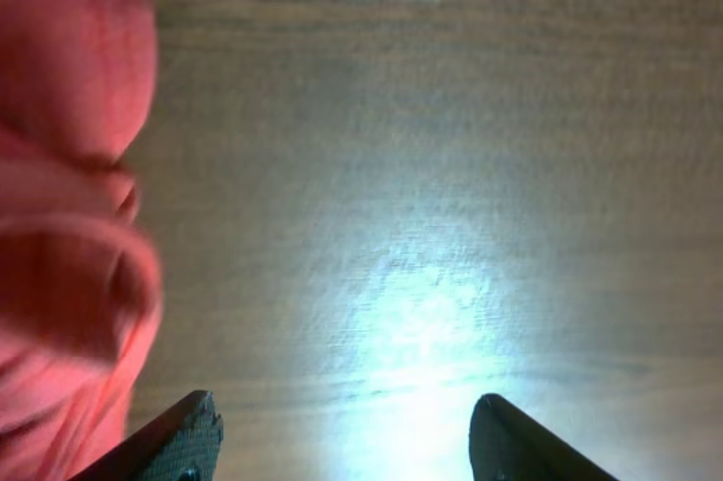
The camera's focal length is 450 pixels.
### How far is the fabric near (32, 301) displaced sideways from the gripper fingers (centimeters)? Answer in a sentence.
The arm's lateral step to align the jaws with the fabric near (32, 301) is 8.8 cm to the left.

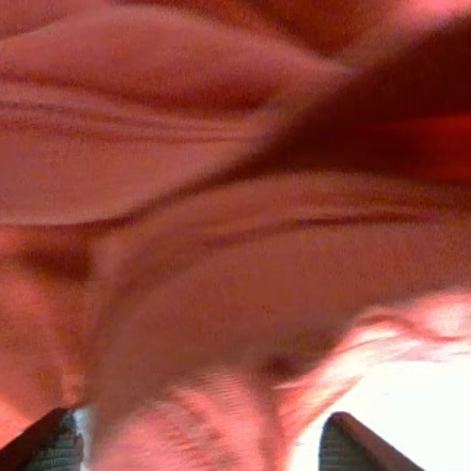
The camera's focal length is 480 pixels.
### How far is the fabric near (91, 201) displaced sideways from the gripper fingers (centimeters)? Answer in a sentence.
The arm's lateral step to align the jaws with the fabric near (91, 201) is 3.1 cm to the left.

